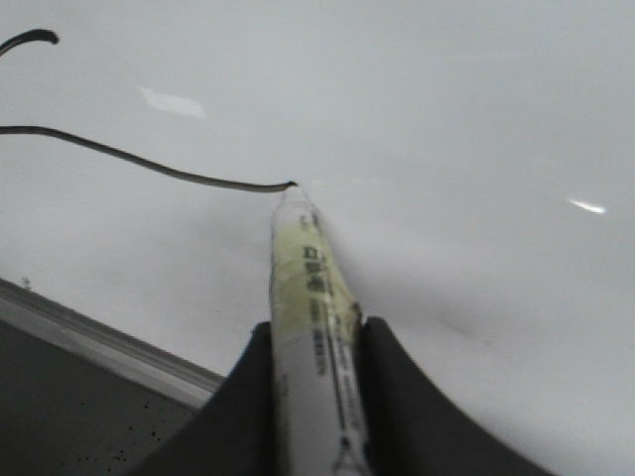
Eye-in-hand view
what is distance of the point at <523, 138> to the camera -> around 146 millimetres
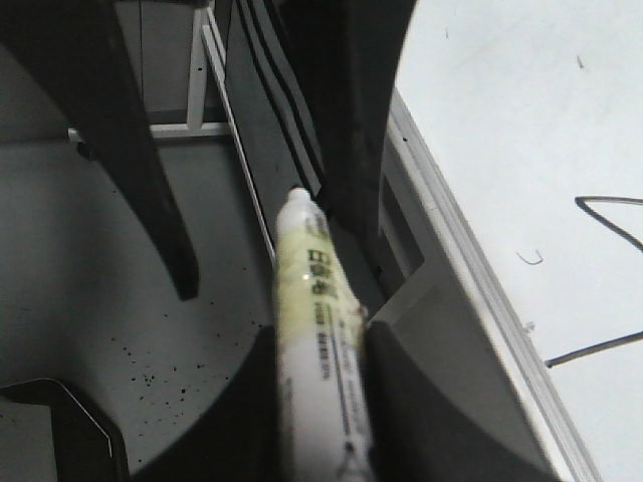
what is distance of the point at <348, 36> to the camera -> around 114 millimetres
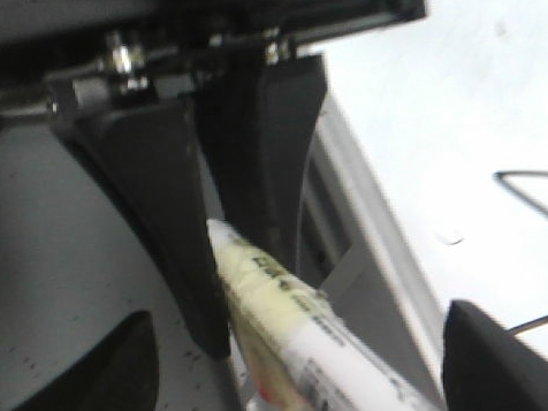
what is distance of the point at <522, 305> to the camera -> around 266 millimetres
